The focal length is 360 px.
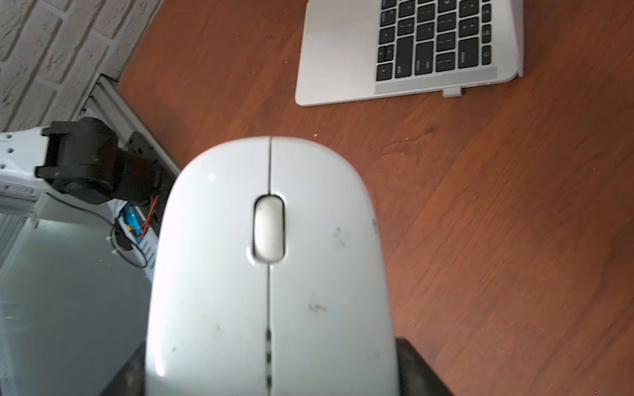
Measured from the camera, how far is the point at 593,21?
0.293m

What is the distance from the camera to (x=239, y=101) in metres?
0.467

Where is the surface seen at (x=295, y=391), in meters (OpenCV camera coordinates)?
(-0.005, 0.036, 0.077)

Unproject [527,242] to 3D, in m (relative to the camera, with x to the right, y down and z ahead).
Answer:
(0.155, 0.029, 0.293)

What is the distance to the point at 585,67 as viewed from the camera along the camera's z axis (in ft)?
0.956

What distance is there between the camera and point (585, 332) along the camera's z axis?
27.0cm

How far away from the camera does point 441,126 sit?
0.336 metres

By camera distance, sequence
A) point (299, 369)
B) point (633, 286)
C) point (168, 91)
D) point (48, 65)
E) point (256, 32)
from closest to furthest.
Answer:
point (299, 369) → point (633, 286) → point (256, 32) → point (168, 91) → point (48, 65)

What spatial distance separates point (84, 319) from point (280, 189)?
0.598 meters

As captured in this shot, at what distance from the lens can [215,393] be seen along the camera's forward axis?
76mm

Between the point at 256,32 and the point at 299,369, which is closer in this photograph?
the point at 299,369

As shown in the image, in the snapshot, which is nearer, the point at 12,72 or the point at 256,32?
the point at 256,32

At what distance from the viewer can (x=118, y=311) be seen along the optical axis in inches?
19.90

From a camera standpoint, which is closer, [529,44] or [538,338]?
[538,338]

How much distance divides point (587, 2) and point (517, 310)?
0.759 ft

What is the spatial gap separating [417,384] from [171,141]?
1.684 ft

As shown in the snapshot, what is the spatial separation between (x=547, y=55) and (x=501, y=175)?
9.9 cm

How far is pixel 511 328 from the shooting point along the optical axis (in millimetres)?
290

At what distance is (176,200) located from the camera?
0.296 feet

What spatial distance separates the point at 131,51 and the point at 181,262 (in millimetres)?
750

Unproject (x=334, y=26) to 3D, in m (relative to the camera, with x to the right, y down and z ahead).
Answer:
(0.018, -0.187, 0.405)

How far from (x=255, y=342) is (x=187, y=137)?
1.563ft

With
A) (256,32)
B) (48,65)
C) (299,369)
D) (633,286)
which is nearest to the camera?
(299,369)
